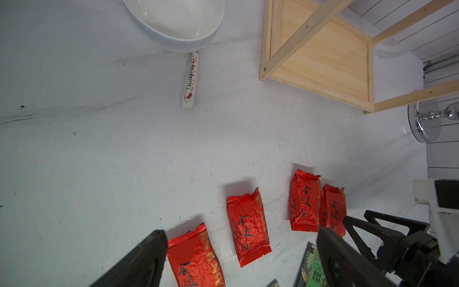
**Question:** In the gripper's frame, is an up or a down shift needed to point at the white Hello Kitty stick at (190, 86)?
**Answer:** Up

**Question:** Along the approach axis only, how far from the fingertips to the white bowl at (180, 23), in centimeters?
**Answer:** 23 cm

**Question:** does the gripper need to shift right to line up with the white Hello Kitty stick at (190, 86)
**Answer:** No

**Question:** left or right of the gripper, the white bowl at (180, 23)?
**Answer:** Left

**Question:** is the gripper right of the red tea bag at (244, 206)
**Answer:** No

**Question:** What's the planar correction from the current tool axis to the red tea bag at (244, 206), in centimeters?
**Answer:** Right 1 cm, down 10 cm

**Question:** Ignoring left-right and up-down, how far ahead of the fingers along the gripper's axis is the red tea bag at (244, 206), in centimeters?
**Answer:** 11 cm

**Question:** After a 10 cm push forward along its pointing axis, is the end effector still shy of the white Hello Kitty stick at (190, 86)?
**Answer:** Yes

